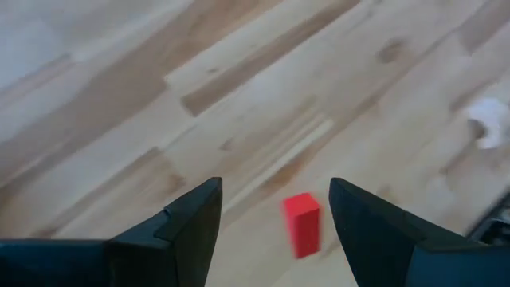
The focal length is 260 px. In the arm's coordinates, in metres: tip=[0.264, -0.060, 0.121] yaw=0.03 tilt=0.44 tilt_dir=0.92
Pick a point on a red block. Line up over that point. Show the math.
Red block: pixel (303, 225)
Going straight down, the gripper lands at: (225, 165)
Error right in the picture: about 0.075 m
Error up in the picture: about -0.061 m
Picture right, in the arm's axes = (cos(yaw), sin(yaw)) = (cos(0.03), sin(0.03)) = (1.000, 0.030)
Picture up, in the arm's axes = (-sin(yaw), cos(yaw)) = (-0.030, 1.000)
Move = error right * picture right + error up * picture up = 0.075 * (1.000, 0.030) + (-0.061) * (-0.030, 1.000) = (0.077, -0.059) m
New position = tip + move = (0.264, -0.060) + (0.077, -0.059) = (0.341, -0.119) m
Length of the move = sqrt(0.077^2 + (-0.059)^2) = 0.097 m
Lined up before the move (within 0.02 m)? 0.097 >= 0.02, so no
